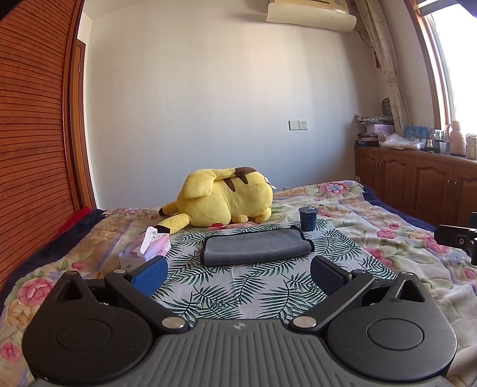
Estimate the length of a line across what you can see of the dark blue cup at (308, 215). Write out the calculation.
True size ≈ 7.8 cm
Opposite edges: (308, 207), (309, 231)
Size in the image = √((309 - 308)² + (231 - 207)²) = 24 px
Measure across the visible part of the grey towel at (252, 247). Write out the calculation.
True size ≈ 27.3 cm
Opposite edges: (201, 253), (309, 241)
Size in the image = √((309 - 201)² + (253 - 241)²) = 109 px
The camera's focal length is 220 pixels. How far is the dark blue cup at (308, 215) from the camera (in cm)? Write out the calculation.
Distance from the camera = focal length · true size / size in the image = 220 · 7.8 / 24 = 71.5 cm
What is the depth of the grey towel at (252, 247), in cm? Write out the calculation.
Distance from the camera = focal length · true size / size in the image = 220 · 27.3 / 109 = 55.1 cm
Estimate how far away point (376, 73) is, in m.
1.640
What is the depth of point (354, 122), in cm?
178.0
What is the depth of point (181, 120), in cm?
166.4
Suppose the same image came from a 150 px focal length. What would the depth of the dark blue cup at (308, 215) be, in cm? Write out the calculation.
Distance from the camera = focal length · true size / size in the image = 150 · 7.8 / 24 = 48.8 cm
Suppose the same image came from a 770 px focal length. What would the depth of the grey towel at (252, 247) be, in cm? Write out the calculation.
Distance from the camera = focal length · true size / size in the image = 770 · 27.3 / 109 = 192.9 cm
